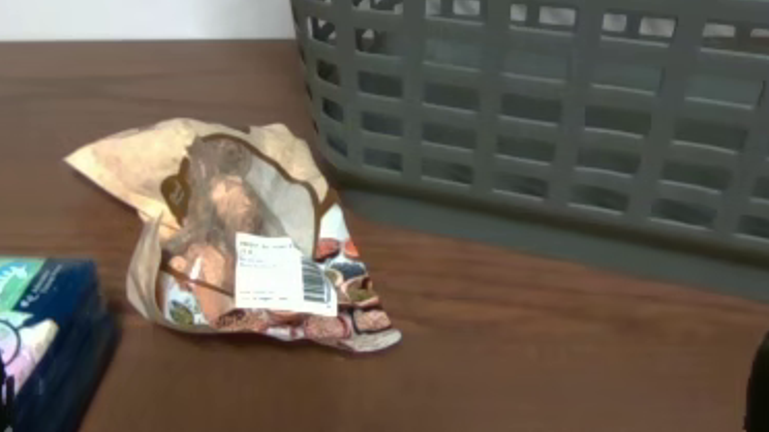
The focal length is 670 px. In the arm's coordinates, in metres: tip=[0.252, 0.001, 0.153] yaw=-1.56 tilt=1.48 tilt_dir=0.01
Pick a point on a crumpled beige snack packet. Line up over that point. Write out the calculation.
Crumpled beige snack packet: at (238, 242)
Going straight down, the gripper lands: below the image
Gap right in the image ≈ -0.045 m
Gap up in the image ≈ 0.187 m
Image right, in the arm's axes = (cos(yaw), sin(yaw)) = (cos(-1.56), sin(-1.56)) = (0.011, -1.000)
Image up, in the arm's axes = (-sin(yaw), cos(yaw)) = (1.000, 0.011)
Move = gap right × image right + gap up × image up = -0.045 × (0.011, -1.000) + 0.187 × (1.000, 0.011) = (0.187, 0.047) m
New position = tip + move = (0.252, 0.001) + (0.187, 0.047) = (0.439, 0.048) m
Length of the move = √(0.187² + 0.047²) = 0.193 m
Lined up before the move (within 0.02 m)? 0.193 ≥ 0.02, so no
